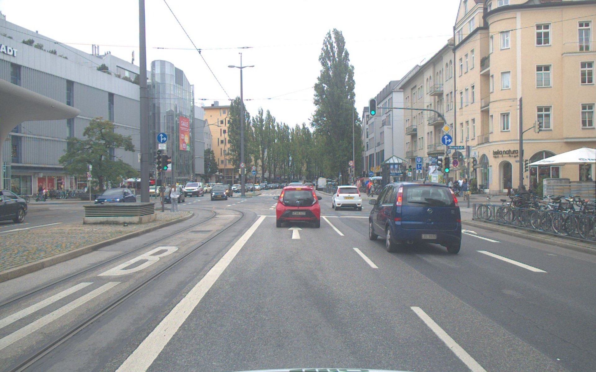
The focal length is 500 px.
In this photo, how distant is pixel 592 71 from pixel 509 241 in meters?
40.5

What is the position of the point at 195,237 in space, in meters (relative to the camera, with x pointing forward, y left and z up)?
(14.54, 3.11, -1.50)

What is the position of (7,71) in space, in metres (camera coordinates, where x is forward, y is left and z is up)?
(67.14, 39.56, 14.28)

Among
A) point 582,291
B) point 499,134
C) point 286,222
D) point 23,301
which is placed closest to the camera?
point 23,301

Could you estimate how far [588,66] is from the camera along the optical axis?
4708 cm

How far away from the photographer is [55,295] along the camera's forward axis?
270 inches

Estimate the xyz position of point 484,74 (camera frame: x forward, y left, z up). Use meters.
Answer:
(54.73, -19.82, 11.27)

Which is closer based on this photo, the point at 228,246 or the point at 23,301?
the point at 23,301

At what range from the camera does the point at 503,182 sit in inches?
1963

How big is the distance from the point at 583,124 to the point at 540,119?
12.5 ft

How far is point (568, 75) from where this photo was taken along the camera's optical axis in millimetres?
47107

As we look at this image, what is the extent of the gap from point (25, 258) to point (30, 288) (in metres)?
2.29

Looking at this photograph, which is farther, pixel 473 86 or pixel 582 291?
pixel 473 86

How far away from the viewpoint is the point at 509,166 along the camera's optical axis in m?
54.7

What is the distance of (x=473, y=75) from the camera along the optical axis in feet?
187

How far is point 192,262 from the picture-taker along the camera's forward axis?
9629 mm

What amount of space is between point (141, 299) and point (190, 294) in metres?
0.64

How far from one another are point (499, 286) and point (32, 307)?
6540 mm

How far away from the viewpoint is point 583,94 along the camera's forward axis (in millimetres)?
46873

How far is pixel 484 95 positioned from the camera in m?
54.7

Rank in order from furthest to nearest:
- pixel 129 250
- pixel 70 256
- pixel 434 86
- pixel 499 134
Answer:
1. pixel 434 86
2. pixel 499 134
3. pixel 129 250
4. pixel 70 256

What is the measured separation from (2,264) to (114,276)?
215 cm

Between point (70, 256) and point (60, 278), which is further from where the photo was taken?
point (70, 256)
